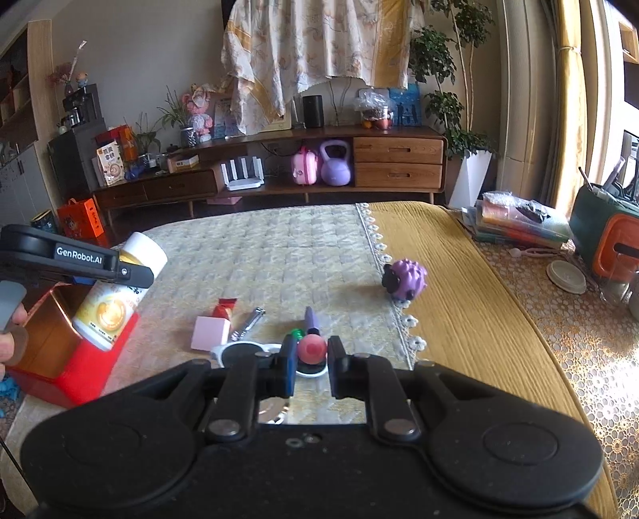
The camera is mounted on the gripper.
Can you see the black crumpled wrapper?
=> No
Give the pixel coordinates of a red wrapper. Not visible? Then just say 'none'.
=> (223, 308)
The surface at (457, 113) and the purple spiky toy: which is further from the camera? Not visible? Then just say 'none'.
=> The surface at (457, 113), it's more distant.
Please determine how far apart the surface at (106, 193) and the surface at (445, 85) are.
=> Close to 244 cm.
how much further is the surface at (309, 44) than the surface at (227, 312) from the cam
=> Around 100 cm deeper.
